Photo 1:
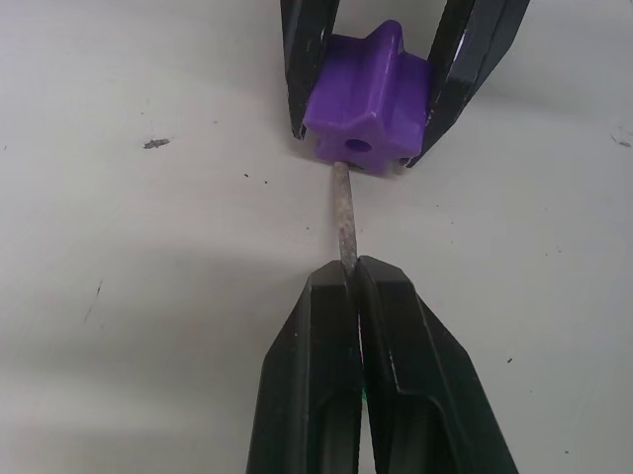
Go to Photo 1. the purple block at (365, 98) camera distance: 10 centimetres
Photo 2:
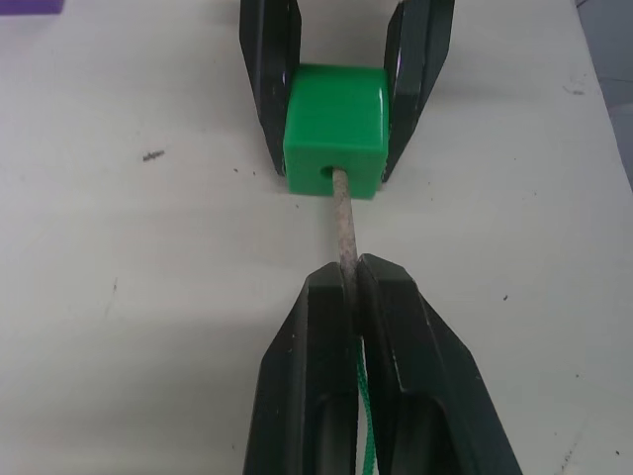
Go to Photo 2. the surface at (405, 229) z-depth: 12 centimetres
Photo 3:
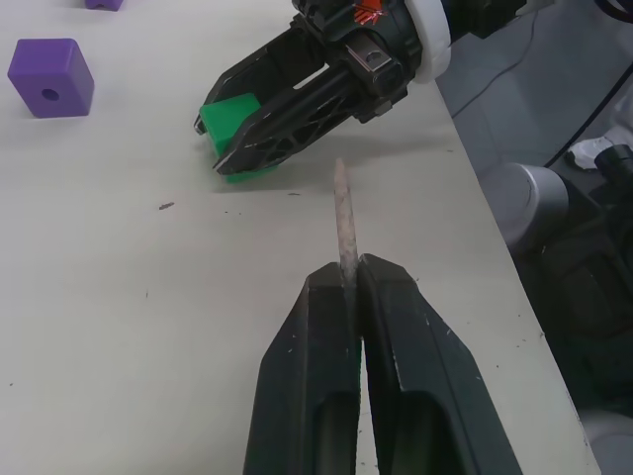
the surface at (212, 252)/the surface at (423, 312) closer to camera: The surface at (423, 312)
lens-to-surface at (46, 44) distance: 20 centimetres
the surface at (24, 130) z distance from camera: 20 centimetres
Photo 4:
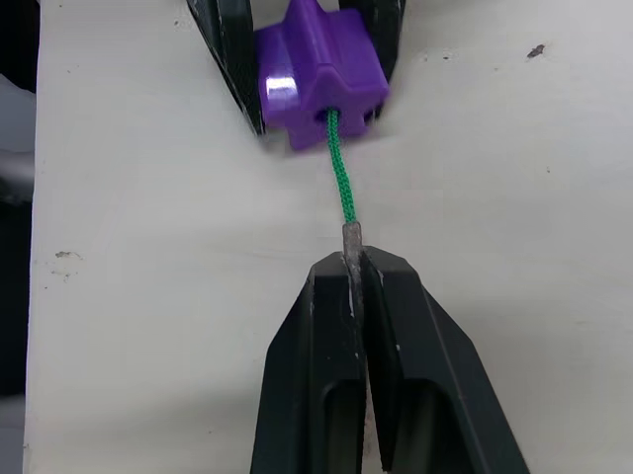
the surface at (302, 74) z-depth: 10 centimetres
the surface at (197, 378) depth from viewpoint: 9 centimetres
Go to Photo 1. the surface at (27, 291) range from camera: 10 centimetres
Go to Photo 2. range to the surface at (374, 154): 10 centimetres
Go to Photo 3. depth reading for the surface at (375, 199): 20 centimetres
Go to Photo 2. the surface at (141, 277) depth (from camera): 11 centimetres
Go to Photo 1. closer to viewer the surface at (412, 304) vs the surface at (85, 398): The surface at (412, 304)
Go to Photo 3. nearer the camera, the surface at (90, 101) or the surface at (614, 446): The surface at (90, 101)
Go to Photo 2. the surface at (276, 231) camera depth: 12 centimetres
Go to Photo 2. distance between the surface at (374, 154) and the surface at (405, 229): 3 centimetres
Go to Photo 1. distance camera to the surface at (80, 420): 10 centimetres
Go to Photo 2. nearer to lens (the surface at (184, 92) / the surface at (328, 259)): The surface at (328, 259)
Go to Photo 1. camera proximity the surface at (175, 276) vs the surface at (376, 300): The surface at (376, 300)
